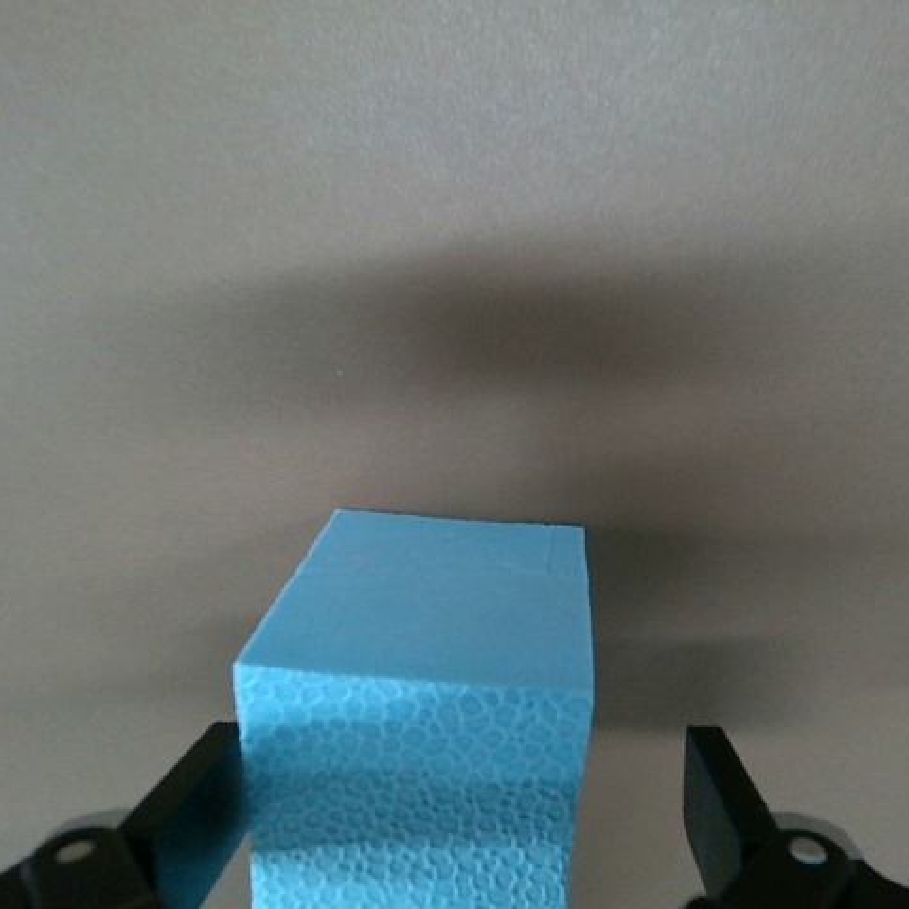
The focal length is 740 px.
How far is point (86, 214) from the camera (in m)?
0.14
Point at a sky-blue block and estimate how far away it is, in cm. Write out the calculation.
Pixel: (411, 680)
Endpoints: (237, 710), (591, 710)
Size in the image = 591 - 237 = 354 px
Real size ≈ 5.9 cm
Depth = focal length × real size / size in the image = 740 × 5.9 / 354 = 12.3 cm
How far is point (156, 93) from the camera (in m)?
0.14
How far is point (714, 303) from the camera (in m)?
0.15
